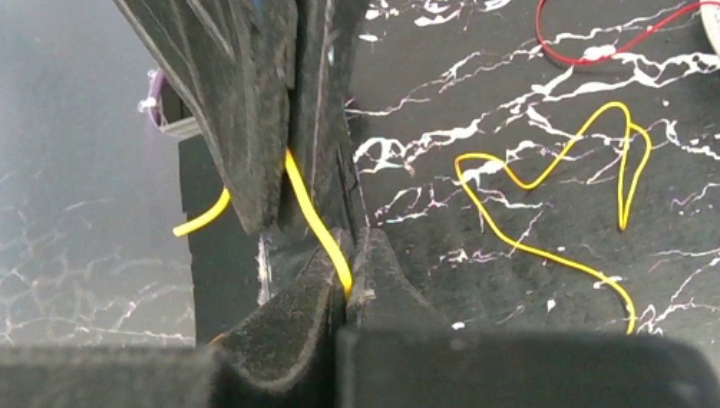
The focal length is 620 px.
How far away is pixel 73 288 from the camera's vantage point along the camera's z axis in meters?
0.474

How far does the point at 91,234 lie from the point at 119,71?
0.156 m

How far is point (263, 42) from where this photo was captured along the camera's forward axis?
0.106 m

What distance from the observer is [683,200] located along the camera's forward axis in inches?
14.19

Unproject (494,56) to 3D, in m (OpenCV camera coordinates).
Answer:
(0.097, -0.106, 0.440)

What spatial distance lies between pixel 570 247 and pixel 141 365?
364 mm

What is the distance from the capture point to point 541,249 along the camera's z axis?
376 mm

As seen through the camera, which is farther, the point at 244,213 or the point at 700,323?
the point at 700,323

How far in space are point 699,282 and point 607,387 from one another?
357 millimetres

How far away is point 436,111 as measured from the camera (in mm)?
438

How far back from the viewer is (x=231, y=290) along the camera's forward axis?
16.92 inches

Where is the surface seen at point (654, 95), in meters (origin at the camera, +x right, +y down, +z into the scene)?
(0.192, -0.070, 0.391)

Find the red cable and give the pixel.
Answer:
(542, 2)

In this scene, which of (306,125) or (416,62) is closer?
(306,125)

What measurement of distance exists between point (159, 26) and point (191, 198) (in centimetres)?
35.2

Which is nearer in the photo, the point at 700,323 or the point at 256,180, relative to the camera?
the point at 256,180

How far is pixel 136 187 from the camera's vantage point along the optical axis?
494 mm

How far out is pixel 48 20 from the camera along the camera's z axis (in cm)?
61.6
